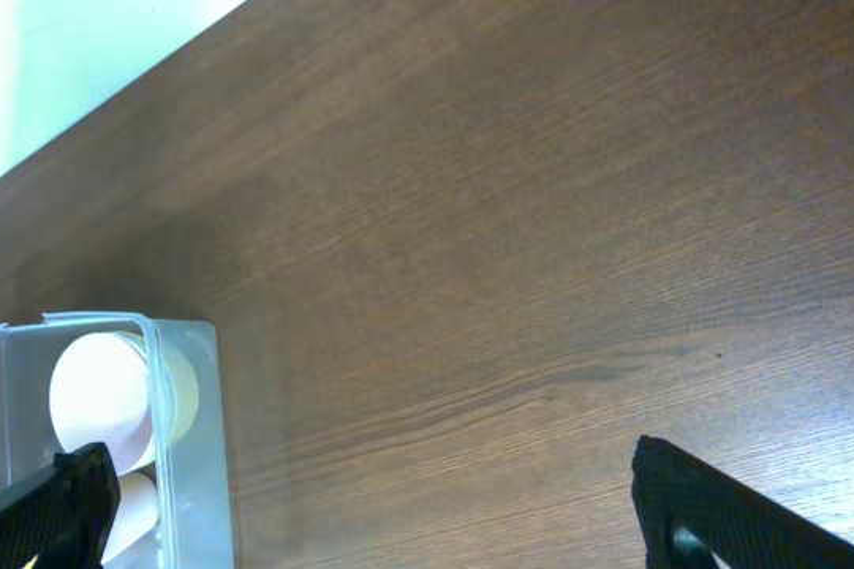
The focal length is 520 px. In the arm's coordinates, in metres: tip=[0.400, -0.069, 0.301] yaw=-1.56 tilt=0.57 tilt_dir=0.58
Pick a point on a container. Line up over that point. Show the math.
Container: pixel (188, 542)
Where the gripper would land: (500, 346)
Offset right in the picture ≈ -0.239 m
Offset up in the picture ≈ -0.160 m
Picture right, in the arm's axes = (cos(yaw), sin(yaw)) = (cos(-1.56), sin(-1.56)) = (0.011, -1.000)
Picture up, in the arm's axes = (-sin(yaw), cos(yaw)) = (1.000, 0.011)
Move = offset right × picture right + offset up × picture up = -0.239 × (0.011, -1.000) + (-0.160) × (1.000, 0.011) = (-0.163, 0.237) m
Target = tip + move = (0.400, -0.069) + (-0.163, 0.237) = (0.237, 0.168) m
Distance to move = √((-0.163)² + 0.237²) = 0.288 m
Already lined up (within 0.02 m)? 0.288 ≥ 0.02, so no
